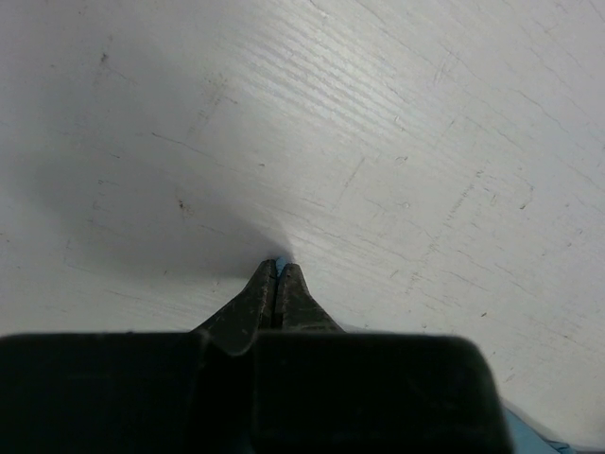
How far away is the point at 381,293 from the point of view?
0.171 metres

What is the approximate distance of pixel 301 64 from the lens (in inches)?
4.55

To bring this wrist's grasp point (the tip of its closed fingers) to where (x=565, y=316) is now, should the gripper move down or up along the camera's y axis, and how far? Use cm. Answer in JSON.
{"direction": "down", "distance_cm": 3.3}

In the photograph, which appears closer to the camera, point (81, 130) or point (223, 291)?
point (81, 130)

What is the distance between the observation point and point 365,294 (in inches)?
6.65

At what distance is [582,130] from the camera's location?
0.494 ft

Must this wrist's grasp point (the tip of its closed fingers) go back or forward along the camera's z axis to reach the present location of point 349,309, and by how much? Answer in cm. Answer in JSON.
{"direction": "forward", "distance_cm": 2.2}

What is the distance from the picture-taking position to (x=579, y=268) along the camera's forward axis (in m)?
0.193

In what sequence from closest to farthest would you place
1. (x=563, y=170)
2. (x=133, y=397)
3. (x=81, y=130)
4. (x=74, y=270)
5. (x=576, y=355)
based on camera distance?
(x=133, y=397)
(x=81, y=130)
(x=74, y=270)
(x=563, y=170)
(x=576, y=355)

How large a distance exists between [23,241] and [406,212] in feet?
0.461

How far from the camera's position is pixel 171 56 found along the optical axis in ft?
0.350

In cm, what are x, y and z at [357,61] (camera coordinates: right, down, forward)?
(2.0, -5.4, 11.9)

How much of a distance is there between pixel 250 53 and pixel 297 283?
0.071m

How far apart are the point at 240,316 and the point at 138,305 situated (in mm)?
74

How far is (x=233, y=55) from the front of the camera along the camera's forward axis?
0.110 metres

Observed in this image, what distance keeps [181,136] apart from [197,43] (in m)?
0.028

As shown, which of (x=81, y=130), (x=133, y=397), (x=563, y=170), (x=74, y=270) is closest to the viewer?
(x=133, y=397)

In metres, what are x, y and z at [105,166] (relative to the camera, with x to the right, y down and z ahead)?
(-0.061, -0.020, 0.118)

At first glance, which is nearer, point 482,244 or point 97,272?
point 97,272

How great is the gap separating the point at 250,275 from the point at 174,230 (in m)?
0.035

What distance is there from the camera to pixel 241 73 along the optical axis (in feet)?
0.371

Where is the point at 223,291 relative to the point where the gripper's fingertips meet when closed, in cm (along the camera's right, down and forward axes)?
(-2.4, 0.8, 0.2)

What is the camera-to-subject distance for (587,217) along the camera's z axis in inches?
6.91

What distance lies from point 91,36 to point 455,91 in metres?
0.117

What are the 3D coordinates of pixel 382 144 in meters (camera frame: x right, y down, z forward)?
(0.032, -0.031, 0.135)

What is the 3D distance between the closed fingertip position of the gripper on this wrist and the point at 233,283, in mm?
20
